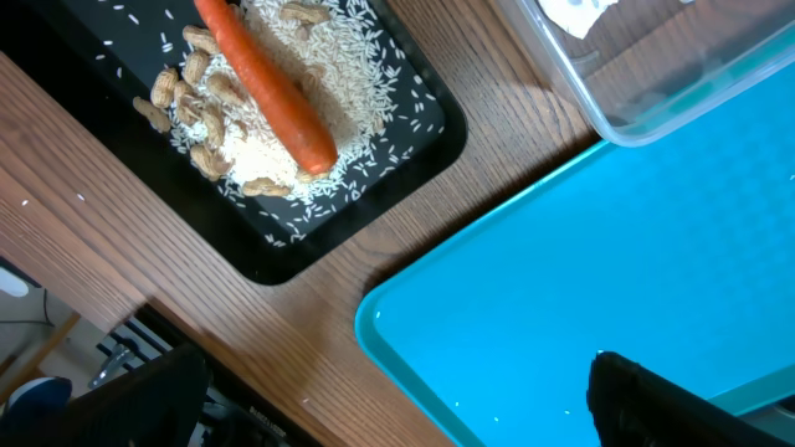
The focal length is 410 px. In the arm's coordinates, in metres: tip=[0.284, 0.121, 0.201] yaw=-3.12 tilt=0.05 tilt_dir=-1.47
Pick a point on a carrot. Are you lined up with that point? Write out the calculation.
Carrot: pixel (302, 132)
Where the gripper would land: (399, 157)
Offset right in the picture ≈ -0.059 m
Offset up in the picture ≈ 0.023 m
Picture right, in the arm's axes = (cos(yaw), sin(yaw)) = (cos(-3.12), sin(-3.12)) = (-1.000, -0.022)
Picture up, in the arm's axes = (-sin(yaw), cos(yaw)) = (0.022, -1.000)
Move = offset right × picture right + offset up × picture up = -0.059 × (-1.000, -0.022) + 0.023 × (0.022, -1.000) = (0.060, -0.022) m
Goal = tip + move = (0.284, 0.121) + (0.060, -0.022) = (0.344, 0.099) m
Length of the move = √(0.060² + (-0.022)²) = 0.064 m
Lined up (within 0.02 m)? 0.064 ≥ 0.02, so no
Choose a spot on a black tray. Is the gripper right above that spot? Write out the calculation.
Black tray: pixel (47, 29)
Where the gripper would land: (399, 157)
Offset right in the picture ≈ -0.221 m
Offset up in the picture ≈ 0.081 m
Picture right, in the arm's axes = (cos(yaw), sin(yaw)) = (cos(-3.12), sin(-3.12)) = (-1.000, -0.022)
Picture up, in the arm's axes = (-sin(yaw), cos(yaw)) = (0.022, -1.000)
Move = offset right × picture right + offset up × picture up = -0.221 × (-1.000, -0.022) + 0.081 × (0.022, -1.000) = (0.223, -0.076) m
Goal = tip + move = (0.284, 0.121) + (0.223, -0.076) = (0.507, 0.045) m
Length of the move = √(0.223² + (-0.076)²) = 0.236 m
Lined up (within 0.02 m)? 0.236 ≥ 0.02, so no
